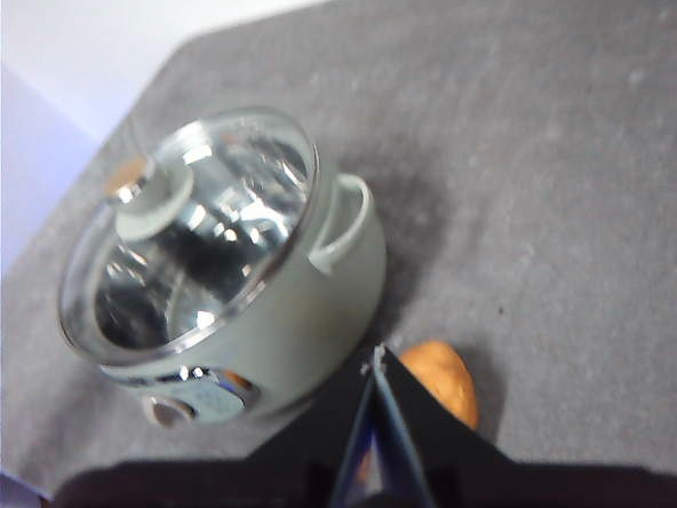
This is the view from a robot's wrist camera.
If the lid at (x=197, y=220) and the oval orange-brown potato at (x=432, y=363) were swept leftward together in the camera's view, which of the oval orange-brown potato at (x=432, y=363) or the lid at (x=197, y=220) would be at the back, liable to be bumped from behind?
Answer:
the oval orange-brown potato
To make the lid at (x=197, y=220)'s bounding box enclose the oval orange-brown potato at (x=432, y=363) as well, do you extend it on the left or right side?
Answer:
right
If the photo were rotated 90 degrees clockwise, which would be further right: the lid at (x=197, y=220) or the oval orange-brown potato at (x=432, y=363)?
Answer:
the lid
